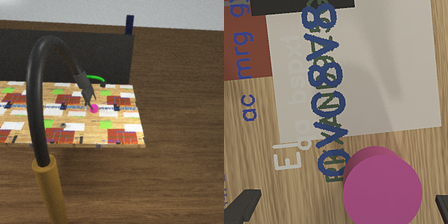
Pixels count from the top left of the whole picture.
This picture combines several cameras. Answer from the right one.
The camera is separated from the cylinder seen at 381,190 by 12.3 cm.
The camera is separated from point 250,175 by 15.6 cm.
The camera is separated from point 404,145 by 15.3 cm.
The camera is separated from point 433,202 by 15.2 cm.
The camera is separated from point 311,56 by 15.4 cm.
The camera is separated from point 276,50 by 15.5 cm.
